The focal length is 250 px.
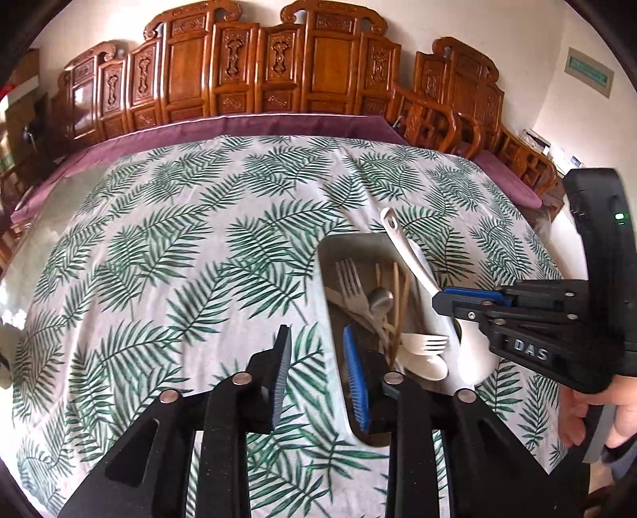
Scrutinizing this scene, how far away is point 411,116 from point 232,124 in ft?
2.488

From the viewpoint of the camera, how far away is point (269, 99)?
3.077 feet

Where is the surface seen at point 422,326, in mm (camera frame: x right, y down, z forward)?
(119, 63, 258)

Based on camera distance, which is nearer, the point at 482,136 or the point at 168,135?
the point at 482,136

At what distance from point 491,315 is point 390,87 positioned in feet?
4.228

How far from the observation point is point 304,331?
24.7cm

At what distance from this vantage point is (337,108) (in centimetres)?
101.4

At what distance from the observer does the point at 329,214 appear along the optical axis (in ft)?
1.183

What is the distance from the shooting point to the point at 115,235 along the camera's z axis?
0.959 ft

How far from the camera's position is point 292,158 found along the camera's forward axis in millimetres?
459

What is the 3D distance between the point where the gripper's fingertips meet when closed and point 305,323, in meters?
0.124

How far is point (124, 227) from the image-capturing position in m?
0.304

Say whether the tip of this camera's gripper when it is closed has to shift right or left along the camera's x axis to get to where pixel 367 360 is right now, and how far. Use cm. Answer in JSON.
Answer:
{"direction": "right", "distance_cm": 2.1}

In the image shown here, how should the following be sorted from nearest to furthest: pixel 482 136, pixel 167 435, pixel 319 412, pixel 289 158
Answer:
pixel 167 435, pixel 319 412, pixel 289 158, pixel 482 136

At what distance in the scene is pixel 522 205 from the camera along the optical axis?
2.753ft

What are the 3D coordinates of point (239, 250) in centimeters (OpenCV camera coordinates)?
(-10.0, -2.7, 30.1)

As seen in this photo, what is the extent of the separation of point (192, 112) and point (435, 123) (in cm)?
109.1

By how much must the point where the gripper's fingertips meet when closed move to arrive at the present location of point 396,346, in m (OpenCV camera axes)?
(0.078, 0.039, 0.095)

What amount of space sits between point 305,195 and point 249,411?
35.6 cm

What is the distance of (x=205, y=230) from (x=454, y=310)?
31.5cm

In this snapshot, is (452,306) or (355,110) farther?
(355,110)

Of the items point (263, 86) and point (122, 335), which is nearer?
point (122, 335)

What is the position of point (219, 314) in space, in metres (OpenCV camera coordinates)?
(-0.106, 0.046, 0.246)

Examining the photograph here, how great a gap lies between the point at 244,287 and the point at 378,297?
15.0 centimetres

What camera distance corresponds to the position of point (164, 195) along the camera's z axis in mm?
357

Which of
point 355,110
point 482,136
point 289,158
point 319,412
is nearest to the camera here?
point 319,412

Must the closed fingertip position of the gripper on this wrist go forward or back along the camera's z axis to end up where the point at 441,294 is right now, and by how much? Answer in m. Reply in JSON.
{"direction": "forward", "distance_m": 0.041}
